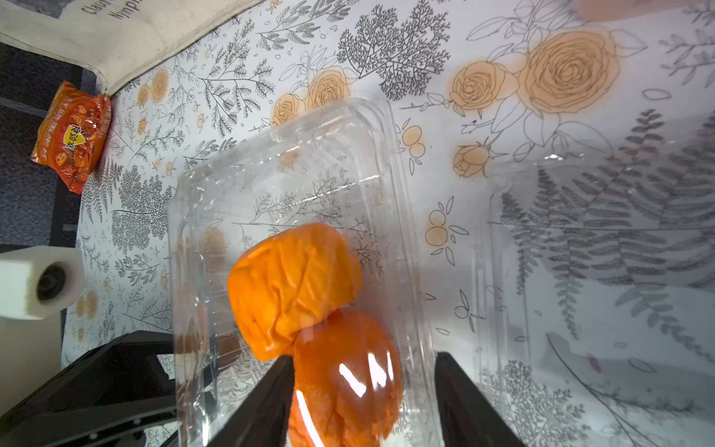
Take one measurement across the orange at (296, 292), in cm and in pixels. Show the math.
Real span ≈ 5.1 cm
Opposite edges: (263, 241), (317, 323)
Span in pixels = √((317 - 263)² + (323 - 241)²) = 98 px
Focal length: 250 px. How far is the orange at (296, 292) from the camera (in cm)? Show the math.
Distance = focal length × real span / span in pixels = 250 × 5.1 / 98 = 13.0 cm
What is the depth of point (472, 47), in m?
0.148
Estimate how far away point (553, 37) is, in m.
0.130
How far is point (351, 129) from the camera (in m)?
0.182
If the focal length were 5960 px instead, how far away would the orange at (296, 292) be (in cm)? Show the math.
Distance = focal length × real span / span in pixels = 5960 × 5.1 / 98 = 310.2 cm
